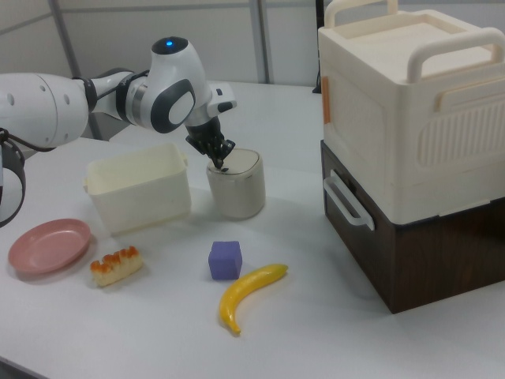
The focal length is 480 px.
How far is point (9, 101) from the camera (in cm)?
61.6
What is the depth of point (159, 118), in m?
0.870
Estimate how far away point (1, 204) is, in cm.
56.2
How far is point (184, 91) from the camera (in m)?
0.885
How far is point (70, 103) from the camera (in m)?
0.685
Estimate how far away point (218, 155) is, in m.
1.120
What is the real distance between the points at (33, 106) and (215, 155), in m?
0.524
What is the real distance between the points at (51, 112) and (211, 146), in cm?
46.0
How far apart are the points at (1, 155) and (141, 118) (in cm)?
33.4
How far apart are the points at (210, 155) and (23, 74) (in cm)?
52.2
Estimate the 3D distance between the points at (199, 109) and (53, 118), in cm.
35.4
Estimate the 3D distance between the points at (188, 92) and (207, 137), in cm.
16.3
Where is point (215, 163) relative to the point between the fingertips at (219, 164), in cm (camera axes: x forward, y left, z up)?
-1.7, 1.0, 0.1
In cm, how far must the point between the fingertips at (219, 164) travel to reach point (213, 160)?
3.1
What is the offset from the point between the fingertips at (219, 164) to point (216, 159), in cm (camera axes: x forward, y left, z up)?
-3.2, 0.5, 1.0
